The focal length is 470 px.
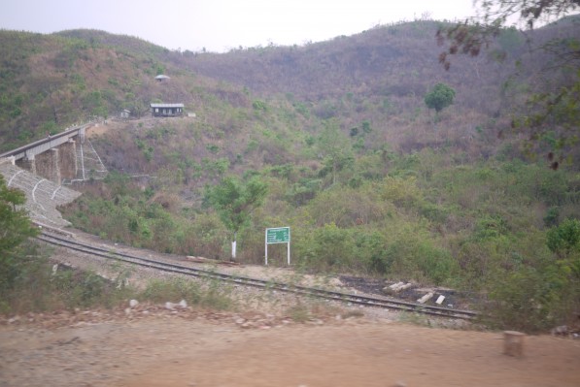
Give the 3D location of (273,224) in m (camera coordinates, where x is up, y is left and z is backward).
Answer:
(-1.60, 0.85, -24.06)

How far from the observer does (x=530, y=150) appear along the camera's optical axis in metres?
6.17

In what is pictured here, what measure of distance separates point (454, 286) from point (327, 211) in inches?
497

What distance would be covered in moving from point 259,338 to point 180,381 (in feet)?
4.67

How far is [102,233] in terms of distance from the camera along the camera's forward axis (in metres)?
26.1

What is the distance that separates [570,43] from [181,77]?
64855 millimetres

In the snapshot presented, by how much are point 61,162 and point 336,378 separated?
1537 inches

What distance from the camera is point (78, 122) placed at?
147ft

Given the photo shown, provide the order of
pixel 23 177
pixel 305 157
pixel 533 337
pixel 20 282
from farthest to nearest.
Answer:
1. pixel 305 157
2. pixel 23 177
3. pixel 20 282
4. pixel 533 337

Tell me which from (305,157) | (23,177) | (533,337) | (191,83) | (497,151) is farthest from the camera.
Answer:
(191,83)

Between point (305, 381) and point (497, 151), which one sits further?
point (497, 151)

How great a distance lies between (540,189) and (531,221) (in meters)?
4.39

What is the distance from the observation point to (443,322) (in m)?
10.3

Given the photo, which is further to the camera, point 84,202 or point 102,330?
point 84,202

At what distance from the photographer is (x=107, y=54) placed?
61056 millimetres

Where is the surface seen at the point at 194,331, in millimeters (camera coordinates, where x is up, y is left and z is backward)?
(-1742, 1202, -5900)

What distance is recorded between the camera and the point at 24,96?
48404mm

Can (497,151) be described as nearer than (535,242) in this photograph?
No

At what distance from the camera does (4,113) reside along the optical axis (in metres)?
45.7

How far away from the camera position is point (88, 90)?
50960mm

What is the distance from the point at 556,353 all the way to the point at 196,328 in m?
4.19

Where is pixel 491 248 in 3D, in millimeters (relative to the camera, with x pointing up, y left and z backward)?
(-2136, -7757, -18008)

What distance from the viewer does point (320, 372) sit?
14.6ft
